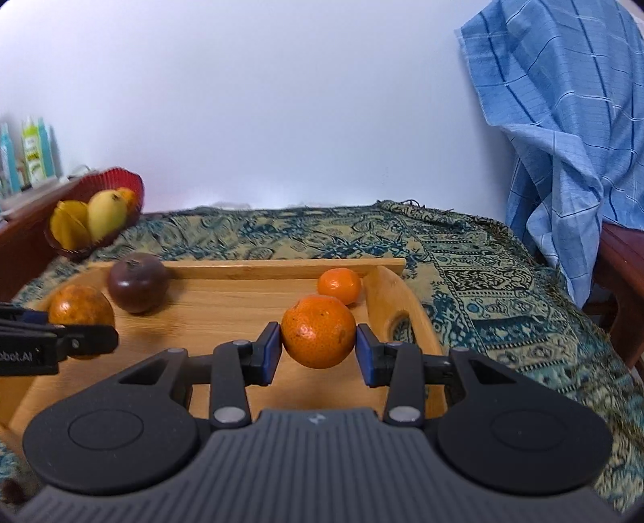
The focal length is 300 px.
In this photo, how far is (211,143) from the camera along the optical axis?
583 mm

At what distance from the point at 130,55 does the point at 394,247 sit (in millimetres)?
711

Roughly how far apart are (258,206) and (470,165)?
1.561 ft

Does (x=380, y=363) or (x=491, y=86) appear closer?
(x=380, y=363)

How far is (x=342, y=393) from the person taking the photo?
0.599ft

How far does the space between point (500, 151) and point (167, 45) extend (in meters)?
0.773

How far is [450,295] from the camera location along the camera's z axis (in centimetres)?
28.0

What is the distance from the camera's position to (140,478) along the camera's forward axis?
0.108ft

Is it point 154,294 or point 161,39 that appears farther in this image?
point 161,39

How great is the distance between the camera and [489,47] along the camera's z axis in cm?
41.8

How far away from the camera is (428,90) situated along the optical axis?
1.668 ft

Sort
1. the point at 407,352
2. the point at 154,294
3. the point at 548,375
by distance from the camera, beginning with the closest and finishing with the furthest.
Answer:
the point at 407,352
the point at 548,375
the point at 154,294

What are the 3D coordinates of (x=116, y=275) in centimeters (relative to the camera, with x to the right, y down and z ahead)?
(-19.5, 1.8, 23.9)

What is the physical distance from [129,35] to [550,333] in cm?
92.6

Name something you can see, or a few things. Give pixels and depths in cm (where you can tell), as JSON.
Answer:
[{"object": "patterned cloth", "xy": [463, 274], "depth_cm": 32.1}, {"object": "small tangerine", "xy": [339, 285], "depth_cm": 24.7}, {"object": "bright orange", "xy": [318, 331], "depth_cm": 13.1}, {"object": "blue cloth", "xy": [564, 121]}, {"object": "purple fruit", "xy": [138, 282], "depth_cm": 23.9}]

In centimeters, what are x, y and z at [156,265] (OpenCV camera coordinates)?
(-15.8, 0.8, 26.0)

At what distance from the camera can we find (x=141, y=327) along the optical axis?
0.237 m

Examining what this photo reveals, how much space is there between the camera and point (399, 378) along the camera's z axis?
75 mm
